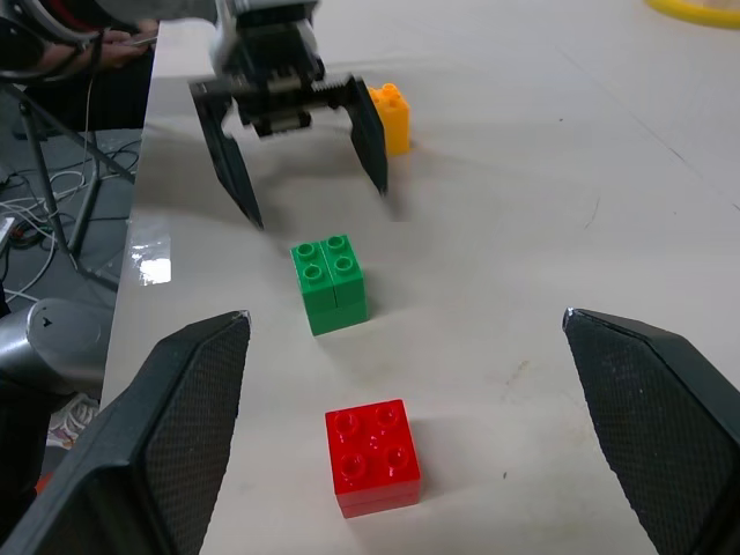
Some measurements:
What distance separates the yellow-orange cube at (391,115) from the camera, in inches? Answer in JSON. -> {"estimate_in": 12.0}
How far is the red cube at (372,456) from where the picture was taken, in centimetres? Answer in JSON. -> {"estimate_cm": 16.0}
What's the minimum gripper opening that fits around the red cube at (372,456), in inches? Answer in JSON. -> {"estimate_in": 1.2}
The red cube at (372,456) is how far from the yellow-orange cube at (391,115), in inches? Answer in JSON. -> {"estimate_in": 8.9}
